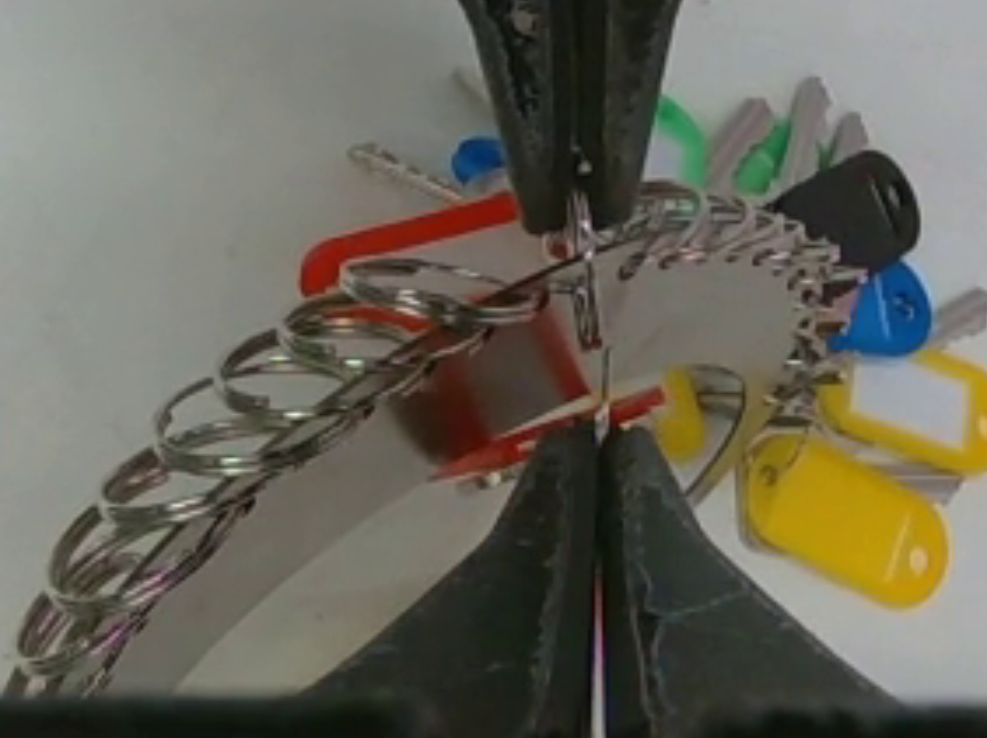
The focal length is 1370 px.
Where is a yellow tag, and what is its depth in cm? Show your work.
Location: (841, 519)
Edges: (819, 568), (871, 469)
Span in the image = √((871 − 819)² + (568 − 469)²) = 112 px
Real span ≈ 2.1 cm
Distance = focal length × real span ÷ span in the image = 1370 × 2.1 ÷ 112 = 25.7 cm
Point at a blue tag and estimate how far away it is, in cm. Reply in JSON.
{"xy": [887, 327], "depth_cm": 25.9}
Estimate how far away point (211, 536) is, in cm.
14.0
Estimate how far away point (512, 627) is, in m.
0.089
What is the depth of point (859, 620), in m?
0.257
